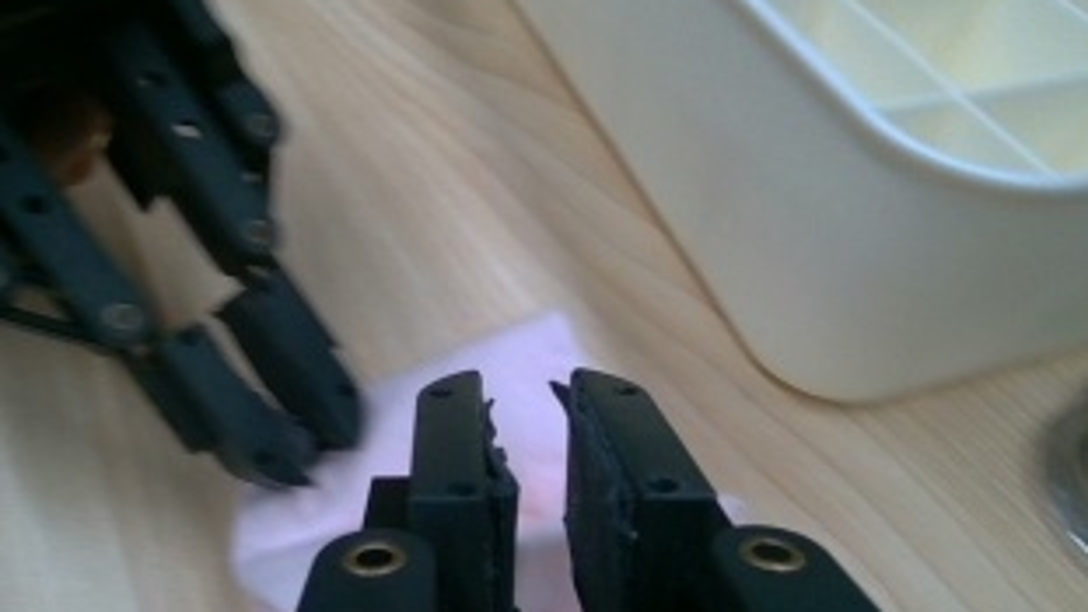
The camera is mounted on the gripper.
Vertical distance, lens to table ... 15.6 centimetres.
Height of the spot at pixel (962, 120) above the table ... 4.4 centimetres.
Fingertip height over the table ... 6.2 centimetres.
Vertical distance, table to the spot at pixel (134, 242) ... 0.0 centimetres.
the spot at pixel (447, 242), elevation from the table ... 0.0 centimetres.
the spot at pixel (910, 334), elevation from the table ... 3.0 centimetres.
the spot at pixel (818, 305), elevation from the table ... 3.0 centimetres.
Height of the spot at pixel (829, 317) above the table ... 3.0 centimetres.
